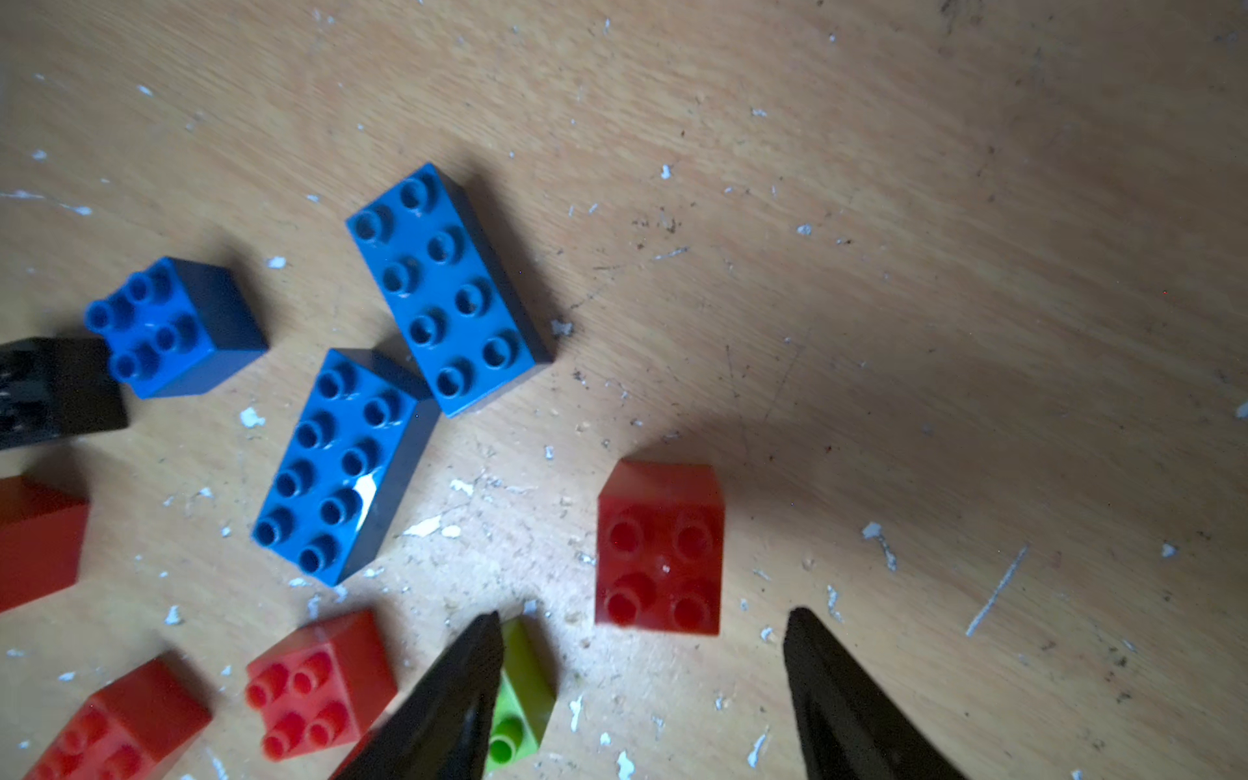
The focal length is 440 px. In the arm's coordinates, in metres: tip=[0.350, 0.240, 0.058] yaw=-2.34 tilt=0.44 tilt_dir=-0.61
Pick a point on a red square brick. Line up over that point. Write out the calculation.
Red square brick: at (658, 546)
Where the gripper would land: (636, 615)
Error right in the picture ≈ 0.005 m
Error up in the picture ≈ 0.015 m
Picture right, in the arm's axes = (cos(yaw), sin(yaw)) = (cos(-2.34), sin(-2.34)) = (-0.696, -0.718)
Picture up, in the arm's axes = (-sin(yaw), cos(yaw)) = (0.718, -0.696)
Move = error right × picture right + error up × picture up = 0.005 × (-0.696, -0.718) + 0.015 × (0.718, -0.696) = (0.007, -0.014) m
New position = tip + move = (0.350, 0.240) + (0.007, -0.014) = (0.357, 0.226) m
Length of the move = √(0.007² + (-0.014)²) = 0.016 m
Already lined up (within 0.02 m)? 0.016 < 0.02, so yes
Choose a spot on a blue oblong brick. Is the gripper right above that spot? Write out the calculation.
Blue oblong brick: at (344, 466)
Where the gripper would land: (636, 615)
Error right in the picture ≈ -0.088 m
Error up in the picture ≈ 0.028 m
Picture right, in the arm's axes = (cos(yaw), sin(yaw)) = (cos(-2.34), sin(-2.34)) = (-0.696, -0.718)
Picture up, in the arm's axes = (-sin(yaw), cos(yaw)) = (0.718, -0.696)
Move = error right × picture right + error up × picture up = -0.088 × (-0.696, -0.718) + 0.028 × (0.718, -0.696) = (0.081, 0.044) m
New position = tip + move = (0.350, 0.240) + (0.081, 0.044) = (0.431, 0.284) m
Length of the move = √(0.081² + 0.044²) = 0.092 m
Lined up (within 0.02 m)? 0.092 ≥ 0.02, so no
